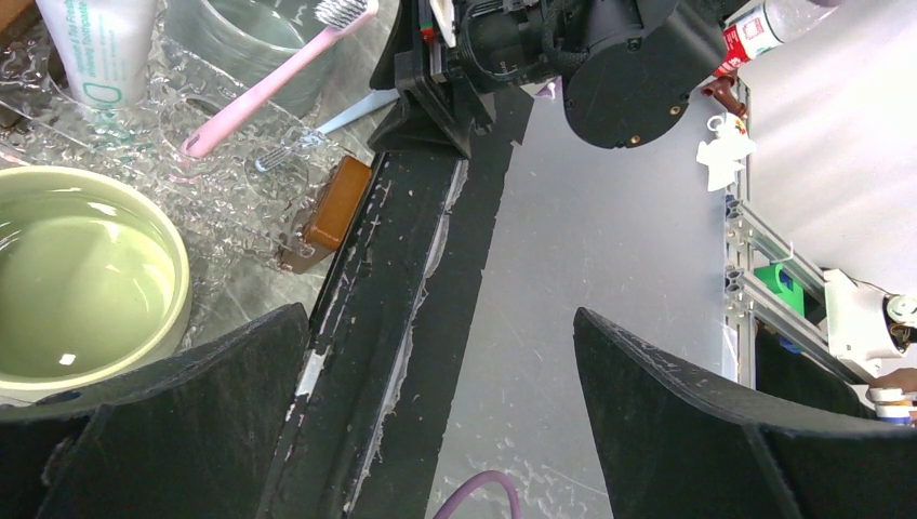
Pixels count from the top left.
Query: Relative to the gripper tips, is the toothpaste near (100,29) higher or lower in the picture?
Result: Higher
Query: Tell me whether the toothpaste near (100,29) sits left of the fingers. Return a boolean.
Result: True
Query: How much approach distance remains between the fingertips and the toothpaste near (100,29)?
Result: 11.4 centimeters
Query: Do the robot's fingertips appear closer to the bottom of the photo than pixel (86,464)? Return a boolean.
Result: False
